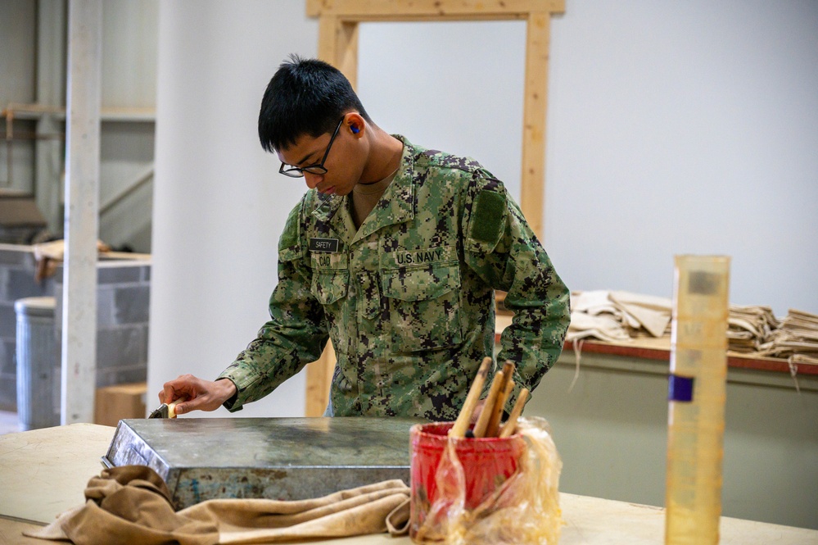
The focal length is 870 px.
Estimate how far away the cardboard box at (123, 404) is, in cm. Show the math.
Edge pixels: (94, 404), (145, 404)
Real size: about 31.3 cm
Apparent size = 145 - 94 = 51 px
Distance from the camera = focal length * real size / apparent size = 870 * 31.3 / 51 = 533.9 cm
